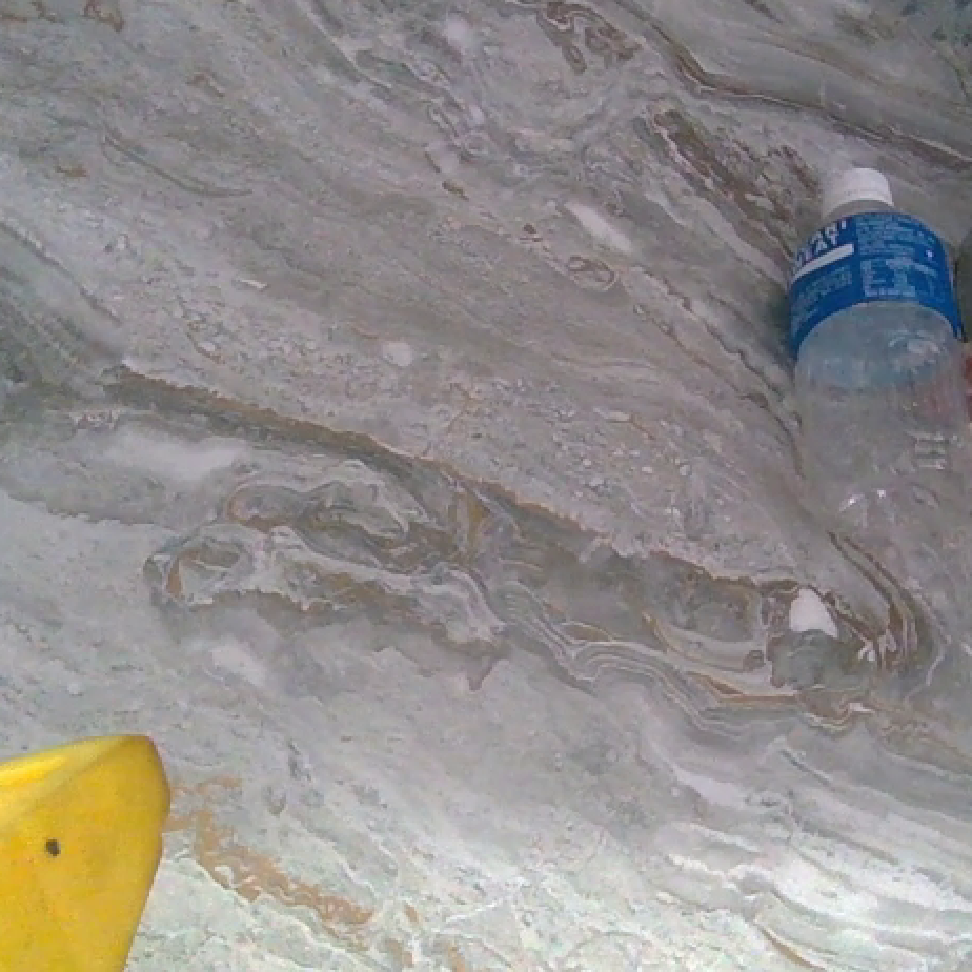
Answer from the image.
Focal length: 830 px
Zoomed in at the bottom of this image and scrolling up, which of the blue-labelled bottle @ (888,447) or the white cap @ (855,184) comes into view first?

the blue-labelled bottle

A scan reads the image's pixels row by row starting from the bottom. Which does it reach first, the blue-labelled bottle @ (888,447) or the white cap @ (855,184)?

the blue-labelled bottle

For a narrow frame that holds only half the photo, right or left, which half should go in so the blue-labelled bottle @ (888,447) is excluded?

left

